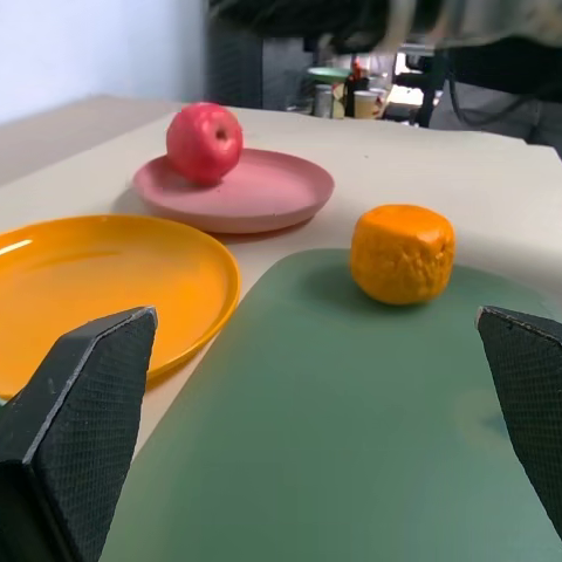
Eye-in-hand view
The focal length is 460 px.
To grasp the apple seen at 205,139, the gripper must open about 3 in.
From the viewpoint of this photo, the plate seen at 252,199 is 18 in away.
